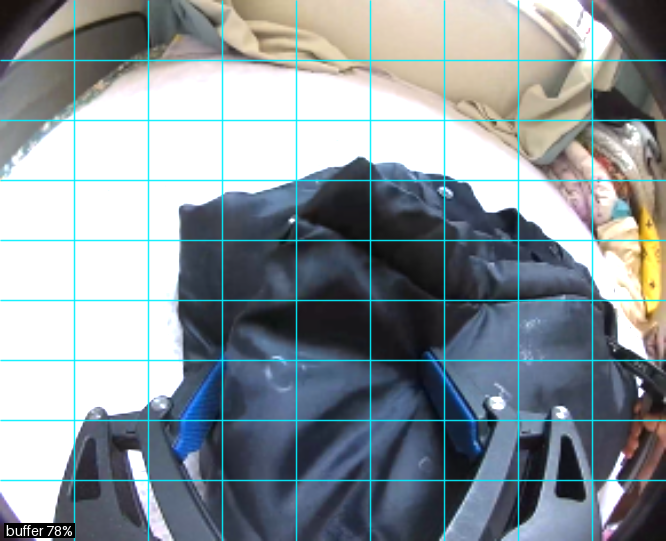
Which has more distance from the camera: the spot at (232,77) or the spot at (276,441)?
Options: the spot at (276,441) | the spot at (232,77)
the spot at (232,77)
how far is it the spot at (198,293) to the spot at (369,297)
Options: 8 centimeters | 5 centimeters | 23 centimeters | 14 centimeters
8 centimeters
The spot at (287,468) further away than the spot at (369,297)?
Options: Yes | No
No
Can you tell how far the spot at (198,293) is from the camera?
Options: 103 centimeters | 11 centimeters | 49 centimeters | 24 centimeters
11 centimeters
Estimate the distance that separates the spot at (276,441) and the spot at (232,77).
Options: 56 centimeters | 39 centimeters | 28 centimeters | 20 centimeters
56 centimeters
